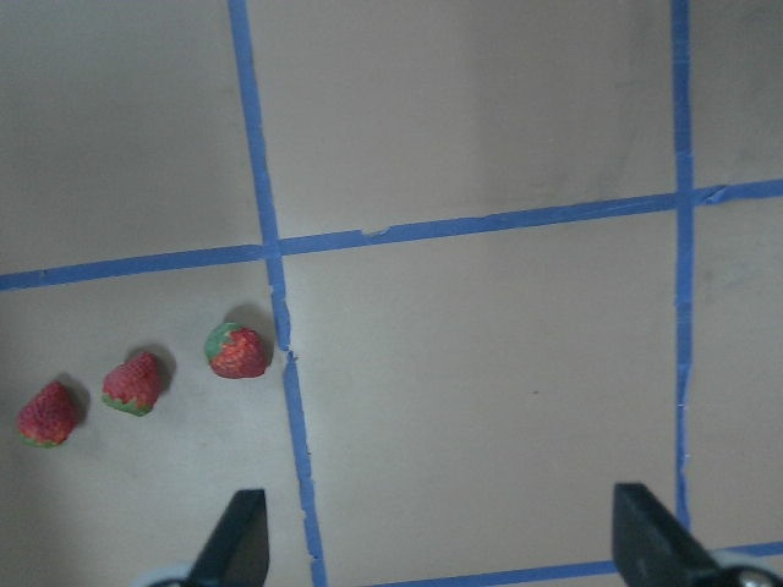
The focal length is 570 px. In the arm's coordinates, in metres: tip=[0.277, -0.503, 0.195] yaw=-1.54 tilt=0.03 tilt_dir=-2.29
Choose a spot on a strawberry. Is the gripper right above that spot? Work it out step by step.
Strawberry: at (47, 418)
Going straight down, the gripper lands at: (410, 353)
Offset right in the image ≈ -0.212 m
Offset up in the image ≈ -0.027 m
Image right, in the arm's axes = (cos(yaw), sin(yaw)) = (cos(-1.54), sin(-1.54)) = (0.031, -1.000)
Image up, in the arm's axes = (-sin(yaw), cos(yaw)) = (1.000, 0.031)
Move = offset right * image right + offset up * image up = -0.212 * (0.031, -1.000) + (-0.027) * (1.000, 0.031) = (-0.034, 0.211) m
Target = tip + move = (0.277, -0.503) + (-0.034, 0.211) = (0.243, -0.292) m
Length of the move = sqrt((-0.034)^2 + 0.211^2) = 0.214 m
Lined up (within 0.02 m)? 0.214 >= 0.02, so no
